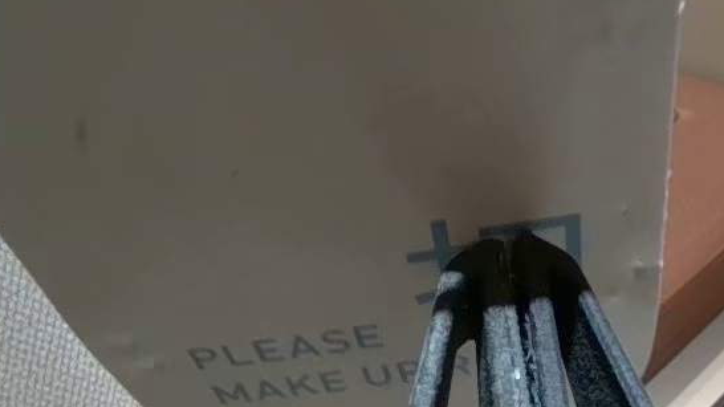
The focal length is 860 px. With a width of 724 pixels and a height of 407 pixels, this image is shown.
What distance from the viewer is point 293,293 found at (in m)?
0.159

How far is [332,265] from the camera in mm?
153

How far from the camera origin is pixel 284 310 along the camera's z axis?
161mm

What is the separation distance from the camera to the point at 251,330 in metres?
0.165

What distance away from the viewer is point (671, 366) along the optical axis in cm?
75.5

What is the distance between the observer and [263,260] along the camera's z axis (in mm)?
154

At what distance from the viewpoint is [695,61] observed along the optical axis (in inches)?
37.74

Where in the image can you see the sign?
(324, 123)

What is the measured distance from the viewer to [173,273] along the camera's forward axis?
15.7cm
